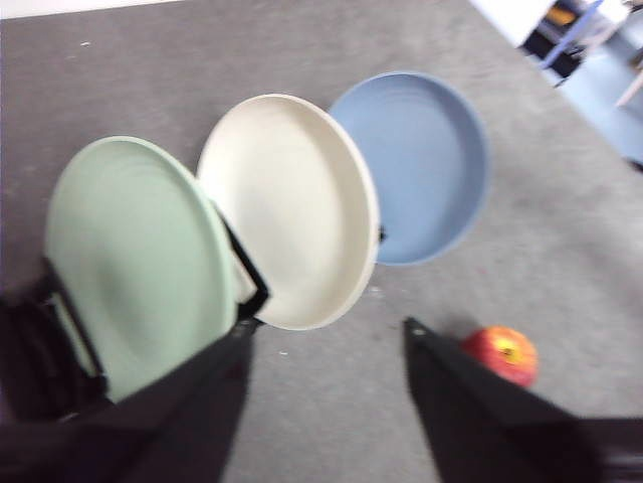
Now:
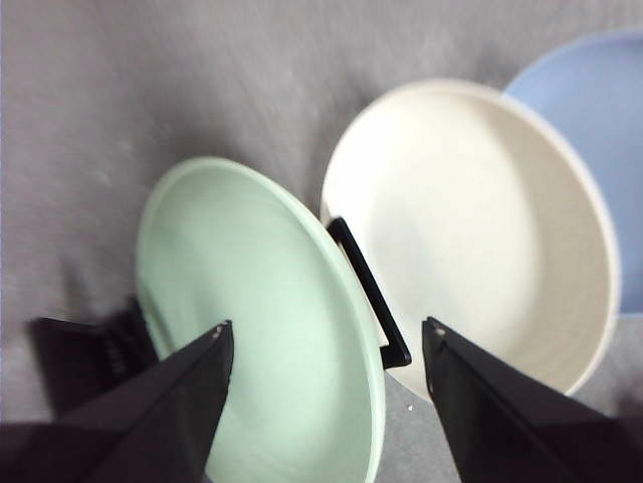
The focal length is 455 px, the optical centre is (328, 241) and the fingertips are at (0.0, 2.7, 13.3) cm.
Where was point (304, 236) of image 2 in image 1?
[182, 187]
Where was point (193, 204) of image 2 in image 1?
[91, 186]
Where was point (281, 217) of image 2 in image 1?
[161, 172]
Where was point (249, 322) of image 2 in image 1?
[141, 274]
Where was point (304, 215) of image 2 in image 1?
[181, 167]
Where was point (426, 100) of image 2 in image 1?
[260, 107]
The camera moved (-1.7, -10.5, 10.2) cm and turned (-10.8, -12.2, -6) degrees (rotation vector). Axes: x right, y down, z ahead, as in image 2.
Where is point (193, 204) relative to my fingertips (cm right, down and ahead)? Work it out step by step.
In image 1: (91, 186)
Lens distortion: small
Without the rotation = (91, 186) rotated by (10.8, 12.2, 6) degrees = (207, 85)
Shift in y = 85 - 204 = -119 px
Pixels from centre = 85 - 241 = -156 px
Depth = (focal length × move down - pixels from centre × move ahead) / shift = (455 × (-10.5) - (-156) × 10.2) / (-119) = (-4777.5 - (-1591.2)) / (-119) = -3186.3 / (-119) = 26.8 cm
Right of the camera = (x - centre x) × depth / focal length = (193 - 328) × 26.8 / 455 = -8.0 cm
Down from the camera = (y - centre y) × depth / focal length = (204 - 241) × 26.8 / 455 = -2.2 cm
From the fingertips = (right, down, depth) - fingertips = (-8.0, -2.2, 26.8) - (0.0, 2.7, 13.3) = (-8.0, -4.9, 13.5) cm
Would the fingertips close on that exact spot? no
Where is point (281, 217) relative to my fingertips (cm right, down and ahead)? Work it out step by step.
In image 1: (161, 172)
Lens distortion: small
Without the rotation = (161, 172) rotated by (10.8, 12.2, 6) degrees = (271, 74)
Shift in y = 74 - 217 = -143 px
Pixels from centre = 74 - 241 = -167 px
Depth = (focal length × move down - pixels from centre × move ahead) / shift = (455 × (-10.5) - (-167) × 10.2) / (-143) = (-4777.5 - (-1703.4)) / (-143) = -3074.1 / (-143) = 21.5 cm
Right of the camera = (x - centre x) × depth / focal length = (281 - 328) × 21.5 / 455 = -2.2 cm
Down from the camera = (y - centre y) × depth / focal length = (217 - 241) × 21.5 / 455 = -1.1 cm
From the fingertips = (right, down, depth) - fingertips = (-2.2, -1.1, 21.5) - (0.0, 2.7, 13.3) = (-2.2, -3.8, 8.2) cm
Would the fingertips close on that exact spot? no
